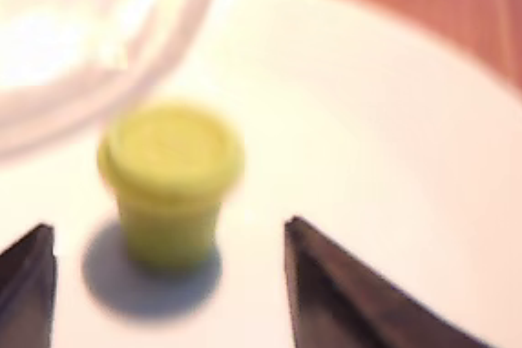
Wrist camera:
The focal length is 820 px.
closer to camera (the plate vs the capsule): capsule
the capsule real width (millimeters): 26
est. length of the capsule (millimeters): 38
